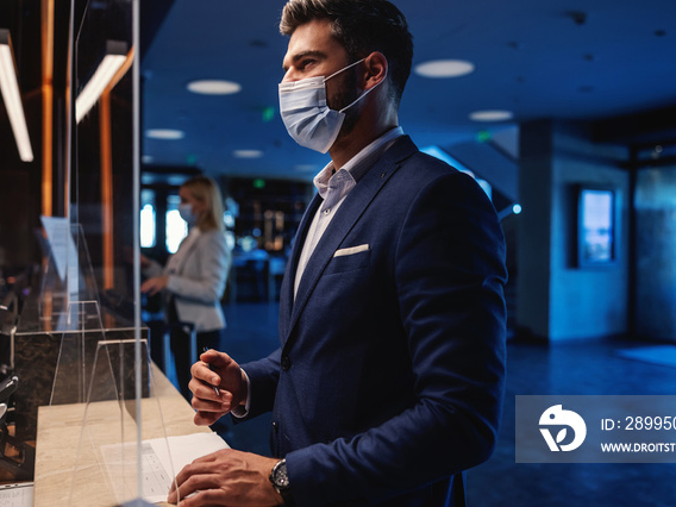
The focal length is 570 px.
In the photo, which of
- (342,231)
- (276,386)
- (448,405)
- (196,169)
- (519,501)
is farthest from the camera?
(196,169)

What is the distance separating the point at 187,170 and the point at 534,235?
954 cm

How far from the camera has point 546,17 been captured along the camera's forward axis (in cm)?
429

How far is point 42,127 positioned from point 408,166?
541 cm

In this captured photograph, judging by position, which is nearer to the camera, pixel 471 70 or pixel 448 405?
pixel 448 405

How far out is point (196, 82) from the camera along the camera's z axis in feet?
20.9

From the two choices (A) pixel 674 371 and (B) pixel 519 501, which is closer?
(B) pixel 519 501

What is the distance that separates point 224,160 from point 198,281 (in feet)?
32.9

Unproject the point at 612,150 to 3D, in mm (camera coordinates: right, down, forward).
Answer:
(3996, -1500, 8385)

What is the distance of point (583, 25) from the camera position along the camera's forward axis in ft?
14.7

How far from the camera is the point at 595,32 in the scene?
463 cm

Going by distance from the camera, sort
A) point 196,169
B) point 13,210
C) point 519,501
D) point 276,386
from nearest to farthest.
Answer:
point 276,386 → point 519,501 → point 13,210 → point 196,169

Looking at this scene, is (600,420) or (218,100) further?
(218,100)

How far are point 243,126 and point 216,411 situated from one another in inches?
331

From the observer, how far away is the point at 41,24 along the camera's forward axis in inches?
149

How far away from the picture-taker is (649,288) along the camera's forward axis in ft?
26.9

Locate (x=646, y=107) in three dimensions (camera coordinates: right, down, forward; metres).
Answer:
(3.91, -1.85, 7.31)

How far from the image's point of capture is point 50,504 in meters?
1.03

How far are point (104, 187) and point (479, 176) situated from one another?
36.3ft

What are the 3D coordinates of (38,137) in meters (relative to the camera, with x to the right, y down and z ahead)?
(-2.87, -1.11, 5.41)

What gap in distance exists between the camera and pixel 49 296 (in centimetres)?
241

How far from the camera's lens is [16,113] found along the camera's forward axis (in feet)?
15.7

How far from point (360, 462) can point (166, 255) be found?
12.4m
